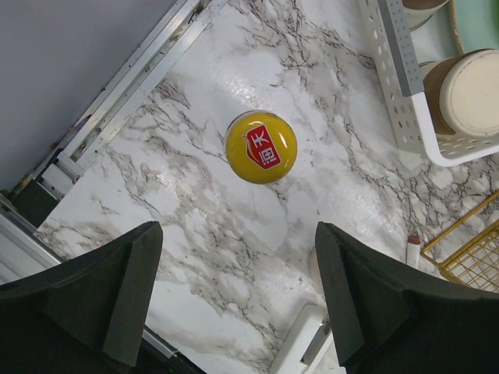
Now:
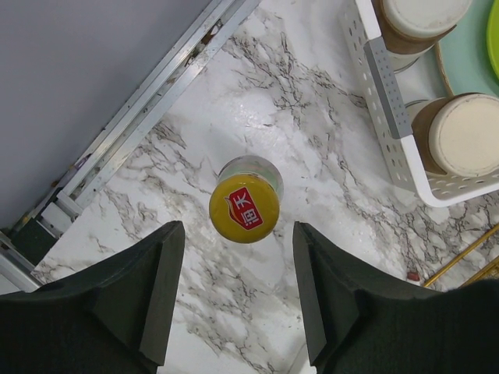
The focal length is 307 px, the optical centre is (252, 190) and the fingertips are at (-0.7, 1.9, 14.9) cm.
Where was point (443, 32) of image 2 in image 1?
out of view
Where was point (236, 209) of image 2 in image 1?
[254, 147]
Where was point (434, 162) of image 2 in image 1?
[444, 121]
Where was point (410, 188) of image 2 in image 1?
[416, 150]
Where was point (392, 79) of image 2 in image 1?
[406, 33]
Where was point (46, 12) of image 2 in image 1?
out of view
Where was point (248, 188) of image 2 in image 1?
[266, 126]
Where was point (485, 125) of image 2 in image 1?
[497, 82]
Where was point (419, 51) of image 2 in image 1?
[433, 6]
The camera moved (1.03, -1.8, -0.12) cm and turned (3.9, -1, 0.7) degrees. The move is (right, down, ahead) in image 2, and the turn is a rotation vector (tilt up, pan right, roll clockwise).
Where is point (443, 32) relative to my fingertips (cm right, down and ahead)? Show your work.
In image 1: out of view, so can't triangulate
Depth by eye ≈ 23.0 cm
Right of the camera ≈ 14.6 cm
Down from the camera ≈ -12.1 cm
From the fingertips = (right, down, depth) − fingertips = (14.6, -12.1, 23.0) − (-0.7, 1.9, 14.9) = (15.3, -14.0, 8.1) cm
Would the fingertips close on that exact spot? no
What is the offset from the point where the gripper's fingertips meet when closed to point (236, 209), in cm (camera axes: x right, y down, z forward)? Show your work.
In image 1: (254, 147)
Lens distortion: small
Corrected for the turn = (254, 147) rotated by (-3.9, 1, -0.7) degrees = (259, 168)
Disparity in y = 168 − 209 = -41 px
Pixels from centre = 168 − 190 = -22 px
Depth = (focal length × move down − pixels from centre × move ahead) / disparity = (307 × (-1.8) − (-22) × (-0.12)) / (-41) = (-552.6 − 2.64) / (-41) = -555.24 / (-41) = 13.5 cm
Right of the camera = (x − centre x) × depth / focal length = (236 − 252) × 13.5 / 307 = -0.7 cm
Down from the camera = (y − centre y) × depth / focal length = (209 − 190) × 13.5 / 307 = 0.8 cm
From the fingertips = (right, down, depth) − fingertips = (-0.7, 0.8, 13.5) − (-0.7, 1.9, 14.9) = (0.0, -1.1, -1.4) cm
Would the fingertips close on that exact spot? maybe
